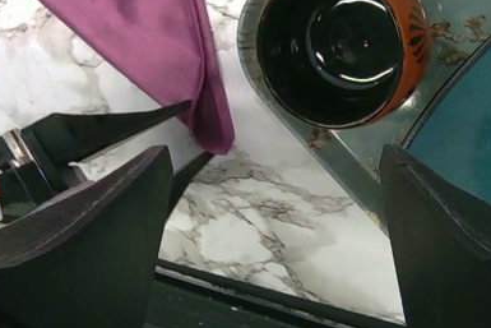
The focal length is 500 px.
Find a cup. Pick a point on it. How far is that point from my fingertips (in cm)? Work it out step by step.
Where the fingertips would meet: pixel (273, 157), depth ≈ 14.9 cm
Cup: pixel (343, 29), depth ≈ 26.6 cm
Ahead = object depth − fingertip depth = 26.6 − 14.9 = 11.7 cm
Right of the fingertips ≈ 3.2 cm
Down from the fingertips ≈ -5.2 cm
Total distance = √(ahead² + right² + down²) = √(11.7² + 3.2² + (-5.2)²) = 13.2 cm
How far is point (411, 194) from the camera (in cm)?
11.0
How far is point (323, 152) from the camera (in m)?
0.293
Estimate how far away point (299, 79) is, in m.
0.255
